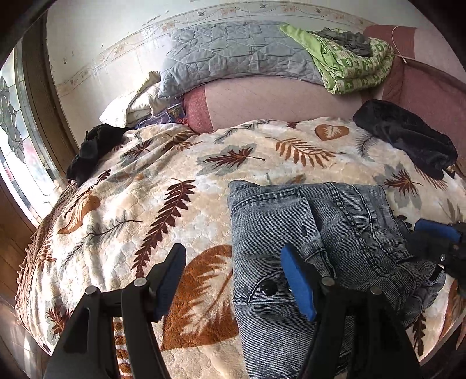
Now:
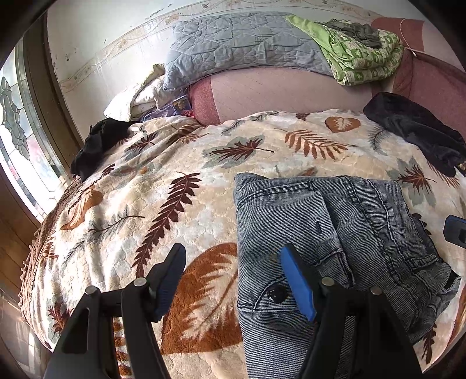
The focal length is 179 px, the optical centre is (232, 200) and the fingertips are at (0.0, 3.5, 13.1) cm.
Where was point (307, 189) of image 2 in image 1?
[295, 195]
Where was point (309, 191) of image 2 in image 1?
[296, 197]
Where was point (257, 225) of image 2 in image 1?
[250, 228]
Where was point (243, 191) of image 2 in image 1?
[236, 198]
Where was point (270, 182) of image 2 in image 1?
[261, 189]
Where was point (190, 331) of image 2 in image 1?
[189, 326]
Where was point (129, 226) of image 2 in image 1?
[128, 230]
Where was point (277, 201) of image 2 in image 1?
[267, 206]
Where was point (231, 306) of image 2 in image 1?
[227, 302]
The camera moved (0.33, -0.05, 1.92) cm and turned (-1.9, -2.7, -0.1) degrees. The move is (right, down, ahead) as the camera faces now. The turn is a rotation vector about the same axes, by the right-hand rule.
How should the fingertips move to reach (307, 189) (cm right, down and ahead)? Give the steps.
In image 1: (295, 195)
Lens distortion: small
Corrected for the turn = (295, 195) rotated by (1.9, 2.7, 0.1) degrees = (305, 189)
Shift in x = 305 - 307 = -2 px, too small to triangulate
Depth by eye ≈ 16.7 cm
Right of the camera ≈ 7.5 cm
Down from the camera ≈ -1.1 cm
Offset = (right, down, depth) - fingertips = (7.5, -1.1, 16.7) - (0.0, 3.5, 13.1) = (7.5, -4.6, 3.6) cm
If I closed now, would that point be between the fingertips? no
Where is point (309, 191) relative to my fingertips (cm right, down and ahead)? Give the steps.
In image 1: (296, 197)
Lens distortion: small
Corrected for the turn = (296, 197) rotated by (1.9, 2.7, 0.1) degrees = (306, 191)
Shift in x = 306 - 309 = -3 px, too small to triangulate
Depth by eye ≈ 16.6 cm
Right of the camera ≈ 7.6 cm
Down from the camera ≈ -0.9 cm
Offset = (right, down, depth) - fingertips = (7.6, -0.9, 16.6) - (0.0, 3.5, 13.1) = (7.6, -4.4, 3.5) cm
If I closed now, would that point be between the fingertips? no
